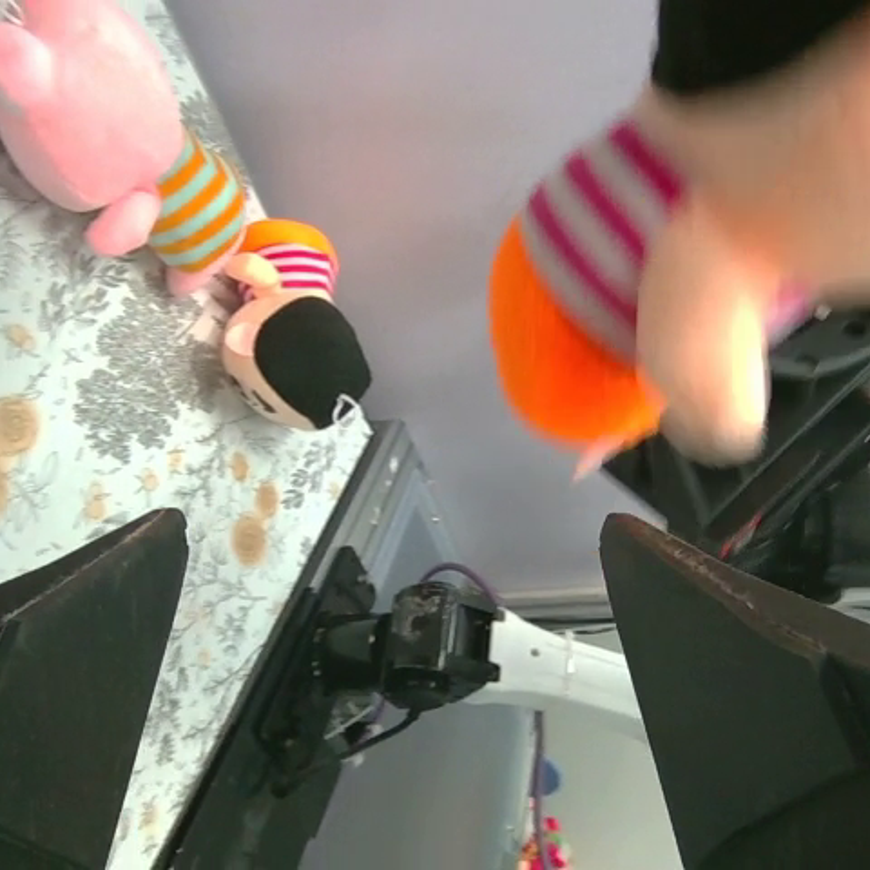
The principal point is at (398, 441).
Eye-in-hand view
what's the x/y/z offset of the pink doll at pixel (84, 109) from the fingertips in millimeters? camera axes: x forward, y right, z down 209, -159, -187
